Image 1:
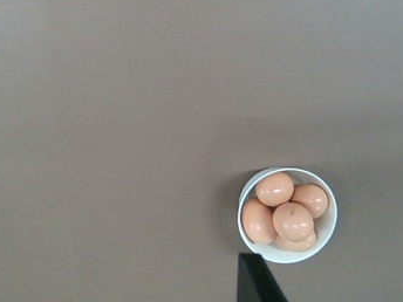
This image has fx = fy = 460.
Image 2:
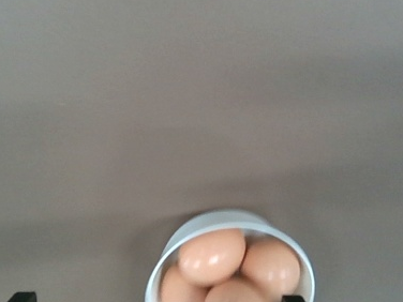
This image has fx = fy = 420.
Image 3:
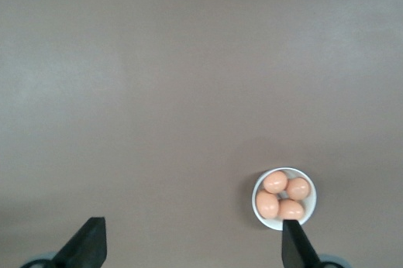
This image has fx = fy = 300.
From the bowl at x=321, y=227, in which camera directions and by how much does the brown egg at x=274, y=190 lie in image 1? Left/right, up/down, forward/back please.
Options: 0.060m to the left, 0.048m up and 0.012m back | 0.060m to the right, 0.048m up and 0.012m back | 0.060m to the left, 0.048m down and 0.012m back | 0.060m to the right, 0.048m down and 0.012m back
0.060m to the left, 0.048m up and 0.012m back
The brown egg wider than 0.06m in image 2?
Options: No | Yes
No
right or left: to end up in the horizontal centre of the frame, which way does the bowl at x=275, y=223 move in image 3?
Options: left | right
left
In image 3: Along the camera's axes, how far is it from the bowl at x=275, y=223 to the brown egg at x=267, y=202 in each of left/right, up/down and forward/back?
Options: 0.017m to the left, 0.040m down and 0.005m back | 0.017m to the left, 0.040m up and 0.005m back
0.017m to the left, 0.040m up and 0.005m back
